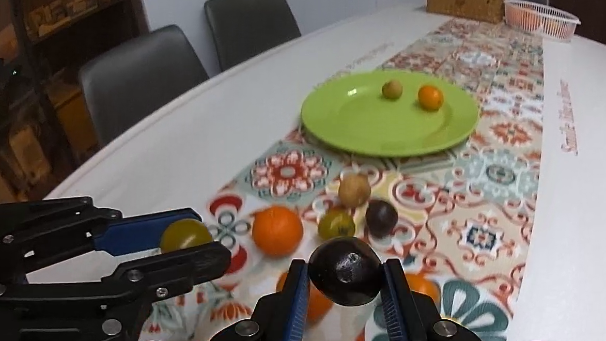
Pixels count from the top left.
**For my lab report, what is the width of the dark purple fruit at pixel (344, 268)? Give it in centimetres. No need to be exact. Format: JSON**
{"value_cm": 3}

**What's the minimum gripper opening that fits around the orange at pixel (278, 228)? Give it in centimetres. No need to be exact. Format: JSON**
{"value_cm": 4}

**Identify whichever of the green plate and the orange at pixel (278, 228) lies farther from the camera. Format: JSON**
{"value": "green plate"}

